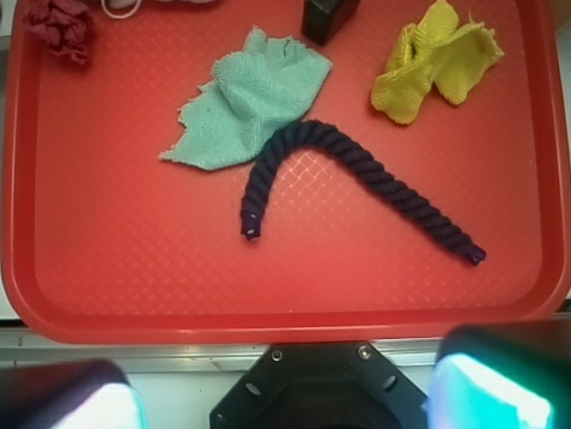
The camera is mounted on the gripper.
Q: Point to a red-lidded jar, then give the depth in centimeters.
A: I don't see any red-lidded jar in this image.
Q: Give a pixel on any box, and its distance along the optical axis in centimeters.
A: (334,0), 27.3 cm
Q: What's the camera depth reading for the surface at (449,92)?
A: About 29.8 cm.
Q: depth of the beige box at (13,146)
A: I don't see a beige box.
